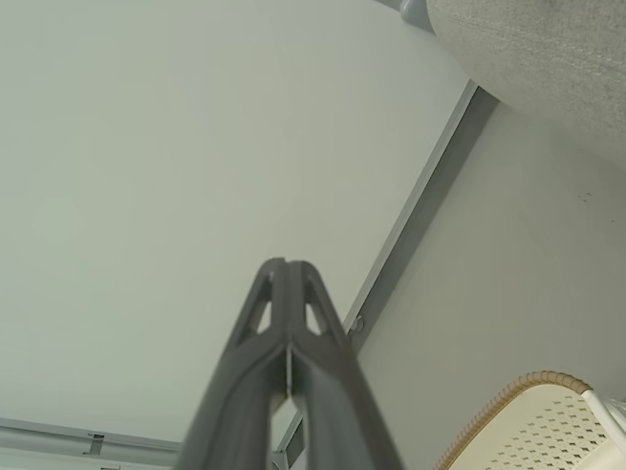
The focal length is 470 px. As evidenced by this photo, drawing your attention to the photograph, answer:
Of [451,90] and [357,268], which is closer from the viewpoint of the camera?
[451,90]

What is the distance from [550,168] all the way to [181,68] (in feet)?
1.77

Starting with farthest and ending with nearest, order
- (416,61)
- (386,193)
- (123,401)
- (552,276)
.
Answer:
(123,401) > (386,193) > (416,61) > (552,276)

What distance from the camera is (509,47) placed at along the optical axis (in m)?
0.31

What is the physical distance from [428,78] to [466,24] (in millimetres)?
410

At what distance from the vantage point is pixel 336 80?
0.72 m

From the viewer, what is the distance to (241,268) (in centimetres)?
84.1

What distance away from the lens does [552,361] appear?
1.951 ft

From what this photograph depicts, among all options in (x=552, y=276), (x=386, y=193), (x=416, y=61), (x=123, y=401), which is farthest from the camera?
(x=123, y=401)

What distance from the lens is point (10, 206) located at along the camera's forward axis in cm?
70.3

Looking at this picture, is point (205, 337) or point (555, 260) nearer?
point (555, 260)

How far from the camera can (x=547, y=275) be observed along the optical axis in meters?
0.63

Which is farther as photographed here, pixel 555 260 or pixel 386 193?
pixel 386 193

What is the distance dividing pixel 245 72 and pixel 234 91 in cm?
3.2

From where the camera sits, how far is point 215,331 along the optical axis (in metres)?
0.89

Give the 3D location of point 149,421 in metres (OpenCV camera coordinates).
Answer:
(-0.347, 0.398, 0.968)

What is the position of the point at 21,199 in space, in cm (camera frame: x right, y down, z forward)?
(-46.3, -5.6, 70.3)

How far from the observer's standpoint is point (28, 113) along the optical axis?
64.9 cm

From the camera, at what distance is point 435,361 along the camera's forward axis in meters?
0.79

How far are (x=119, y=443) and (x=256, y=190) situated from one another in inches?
25.25

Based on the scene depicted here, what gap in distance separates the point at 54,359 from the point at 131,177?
407mm

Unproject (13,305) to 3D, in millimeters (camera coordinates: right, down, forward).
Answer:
(-530, 126, 783)

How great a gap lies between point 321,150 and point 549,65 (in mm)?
509
